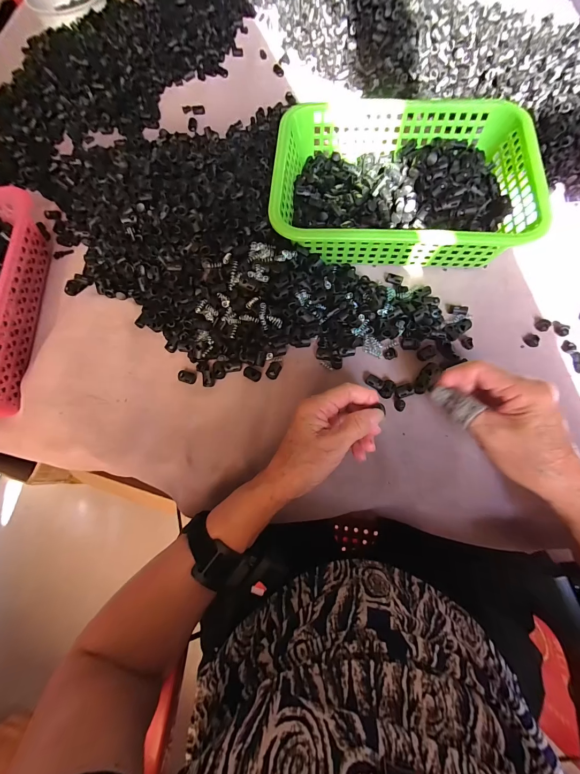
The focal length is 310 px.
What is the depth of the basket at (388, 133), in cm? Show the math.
Edge pixels: (270, 186), (549, 190)
Real size ≈ 35.2 cm
Size in the image = √((549 - 270)² + (190 - 186)²) = 279 px
Distance from the camera = focal length · real size / size in the image = 310 · 35.2 / 279 = 39.1 cm
